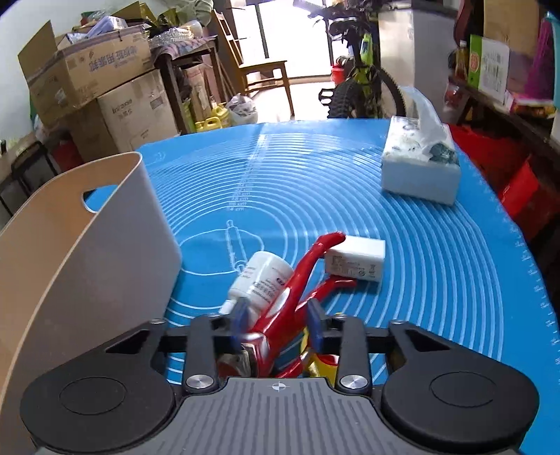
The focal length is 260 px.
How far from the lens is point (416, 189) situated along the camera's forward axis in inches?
10.13

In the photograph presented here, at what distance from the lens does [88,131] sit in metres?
0.701

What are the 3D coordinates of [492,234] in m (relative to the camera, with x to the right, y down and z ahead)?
(0.231, -0.013, 0.212)

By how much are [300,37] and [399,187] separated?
9.742 feet

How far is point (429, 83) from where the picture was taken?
3.061 ft

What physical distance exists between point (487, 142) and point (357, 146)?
68.9 cm

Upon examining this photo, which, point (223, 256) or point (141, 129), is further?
point (141, 129)

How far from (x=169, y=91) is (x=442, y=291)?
4.185ft

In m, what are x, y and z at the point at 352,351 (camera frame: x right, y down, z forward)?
(0.022, 0.031, 0.071)

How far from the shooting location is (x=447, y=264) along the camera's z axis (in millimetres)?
201

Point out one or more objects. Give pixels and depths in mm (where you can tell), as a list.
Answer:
- red pliers [298,284]
- soft tissue pack [420,168]: 238 mm
- white pill bottle [263,277]: 182 mm
- blue ringed mat [315,182]: 314 mm
- white rectangular charger block [355,259]: 189 mm

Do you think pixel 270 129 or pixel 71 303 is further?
pixel 270 129

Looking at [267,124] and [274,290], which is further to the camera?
[267,124]

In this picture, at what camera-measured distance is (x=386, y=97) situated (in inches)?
45.75

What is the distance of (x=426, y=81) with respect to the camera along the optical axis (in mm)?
935

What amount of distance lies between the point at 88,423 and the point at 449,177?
12.32 inches

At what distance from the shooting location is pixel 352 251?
190 mm

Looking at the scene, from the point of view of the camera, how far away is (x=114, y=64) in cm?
62.6
